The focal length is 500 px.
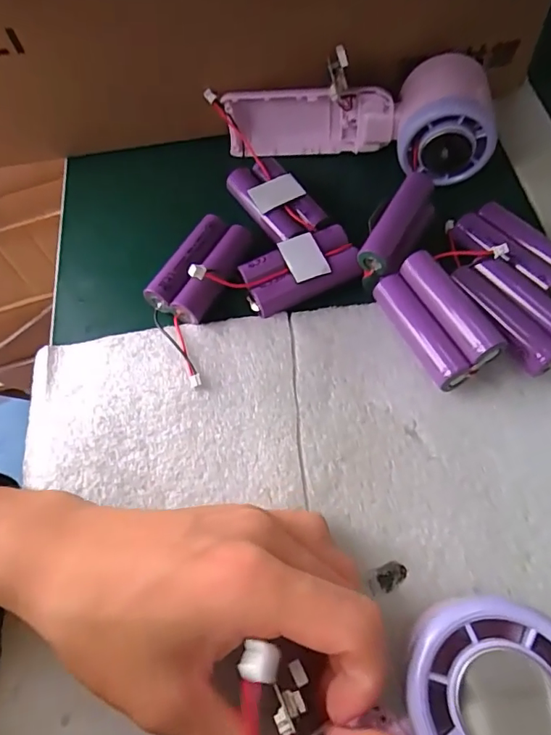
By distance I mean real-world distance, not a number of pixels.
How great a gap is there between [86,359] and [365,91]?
230mm

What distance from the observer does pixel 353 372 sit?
25.3cm

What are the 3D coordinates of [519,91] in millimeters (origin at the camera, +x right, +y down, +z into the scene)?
(175, -198, 355)

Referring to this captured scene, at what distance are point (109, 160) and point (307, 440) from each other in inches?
9.92

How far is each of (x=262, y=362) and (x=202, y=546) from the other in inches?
4.48

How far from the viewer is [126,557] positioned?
16.6cm

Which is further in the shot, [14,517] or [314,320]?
[314,320]

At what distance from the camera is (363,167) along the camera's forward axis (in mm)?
337

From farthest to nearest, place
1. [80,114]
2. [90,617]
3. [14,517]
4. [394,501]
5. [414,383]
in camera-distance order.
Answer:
[80,114]
[414,383]
[394,501]
[14,517]
[90,617]

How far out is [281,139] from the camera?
33.1 cm

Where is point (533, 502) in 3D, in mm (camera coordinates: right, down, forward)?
(116, 61, 223)

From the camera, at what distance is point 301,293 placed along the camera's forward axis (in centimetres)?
27.6

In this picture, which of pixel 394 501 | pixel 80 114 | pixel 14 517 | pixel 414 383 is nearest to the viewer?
pixel 14 517

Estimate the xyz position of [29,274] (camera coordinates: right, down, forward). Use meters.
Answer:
(-0.305, -0.115, 0.613)

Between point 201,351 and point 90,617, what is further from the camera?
point 201,351

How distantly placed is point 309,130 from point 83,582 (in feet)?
0.96

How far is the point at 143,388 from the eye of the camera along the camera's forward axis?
0.26 metres

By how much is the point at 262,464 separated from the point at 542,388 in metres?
0.14

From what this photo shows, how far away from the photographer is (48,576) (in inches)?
6.53

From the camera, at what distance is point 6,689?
0.20m

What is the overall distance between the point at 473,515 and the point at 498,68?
30.0 cm

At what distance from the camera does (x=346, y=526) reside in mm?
222
